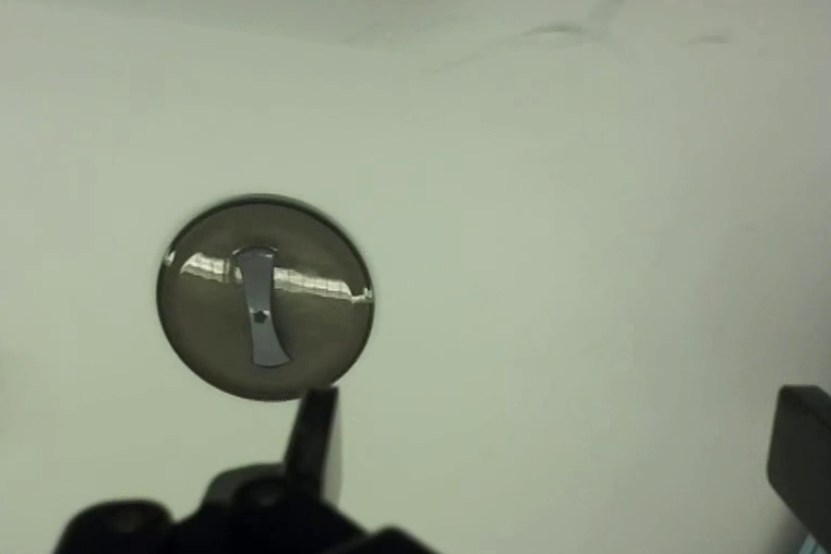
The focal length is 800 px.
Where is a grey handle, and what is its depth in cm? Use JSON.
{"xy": [253, 257], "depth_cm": 40.4}
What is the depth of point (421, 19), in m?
0.362
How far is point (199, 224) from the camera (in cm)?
40.0
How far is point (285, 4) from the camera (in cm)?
36.1
